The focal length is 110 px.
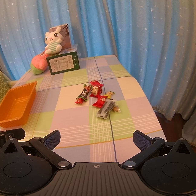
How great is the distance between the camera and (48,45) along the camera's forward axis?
0.642m

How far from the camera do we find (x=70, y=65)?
27.76 inches

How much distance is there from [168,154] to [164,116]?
1.479 metres

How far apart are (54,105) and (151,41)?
889mm

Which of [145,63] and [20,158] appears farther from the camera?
[145,63]

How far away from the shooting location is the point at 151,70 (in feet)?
3.247

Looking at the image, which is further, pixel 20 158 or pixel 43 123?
pixel 43 123

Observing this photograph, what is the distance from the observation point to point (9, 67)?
1.220 metres

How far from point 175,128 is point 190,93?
471mm

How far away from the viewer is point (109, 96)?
0.479 m

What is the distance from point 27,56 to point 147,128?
138.2cm

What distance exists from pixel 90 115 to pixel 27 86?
0.404 m

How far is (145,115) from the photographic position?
383mm

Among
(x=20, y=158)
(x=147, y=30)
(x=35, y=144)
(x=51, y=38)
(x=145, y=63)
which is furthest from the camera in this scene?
(x=145, y=63)

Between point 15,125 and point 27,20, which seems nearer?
point 15,125

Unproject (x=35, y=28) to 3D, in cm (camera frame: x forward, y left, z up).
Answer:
(82.5, 60.7, 69.0)

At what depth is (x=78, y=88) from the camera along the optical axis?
55.8cm

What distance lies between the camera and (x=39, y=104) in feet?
1.640

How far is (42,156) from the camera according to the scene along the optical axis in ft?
0.200

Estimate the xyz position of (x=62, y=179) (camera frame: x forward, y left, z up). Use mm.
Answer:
(42, 17, -39)

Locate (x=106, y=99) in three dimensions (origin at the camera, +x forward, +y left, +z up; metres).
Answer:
(0.448, -0.033, -0.007)

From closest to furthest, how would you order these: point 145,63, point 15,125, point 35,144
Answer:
point 35,144
point 15,125
point 145,63

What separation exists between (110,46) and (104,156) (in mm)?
873
